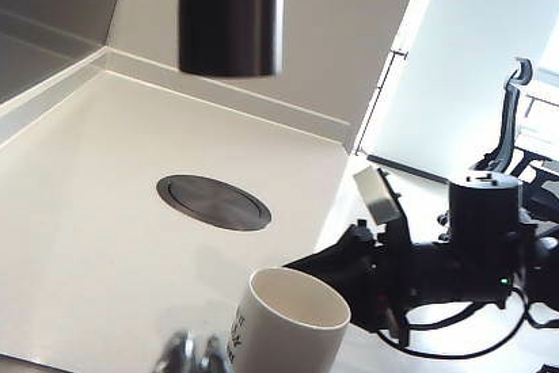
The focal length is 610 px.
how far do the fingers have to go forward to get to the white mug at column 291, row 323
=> About 0.258 metres
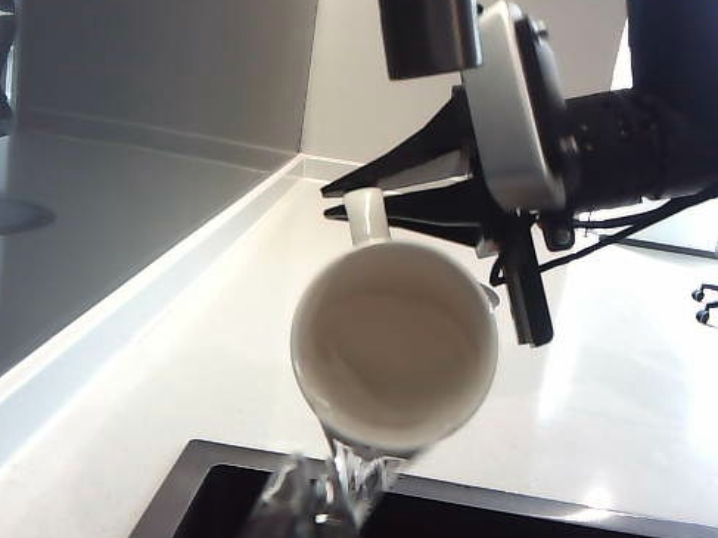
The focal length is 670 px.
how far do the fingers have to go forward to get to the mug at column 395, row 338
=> About 0.166 metres
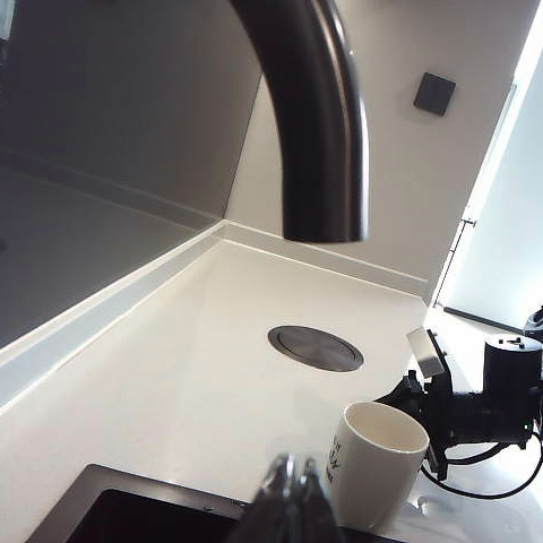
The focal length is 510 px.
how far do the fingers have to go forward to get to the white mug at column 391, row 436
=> About 0.306 metres
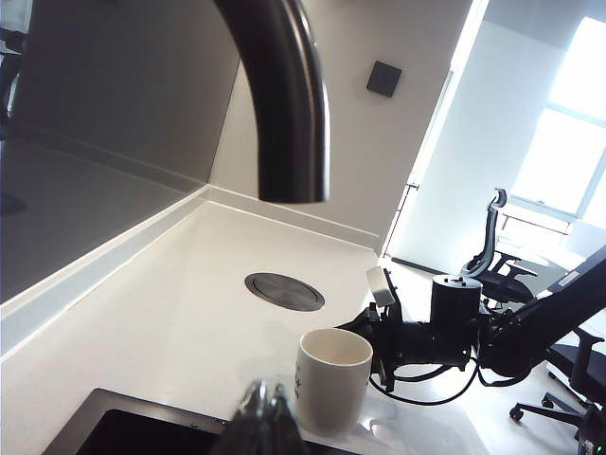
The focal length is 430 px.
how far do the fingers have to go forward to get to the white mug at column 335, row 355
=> About 0.318 metres
